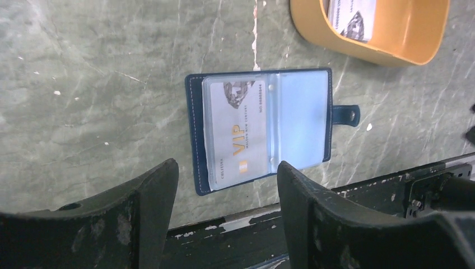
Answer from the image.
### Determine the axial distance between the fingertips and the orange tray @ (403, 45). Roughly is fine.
0.20 m

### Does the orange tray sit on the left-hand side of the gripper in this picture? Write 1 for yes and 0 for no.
0

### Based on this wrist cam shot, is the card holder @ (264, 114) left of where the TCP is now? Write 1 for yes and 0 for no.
0

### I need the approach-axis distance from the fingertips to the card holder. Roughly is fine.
0.07 m

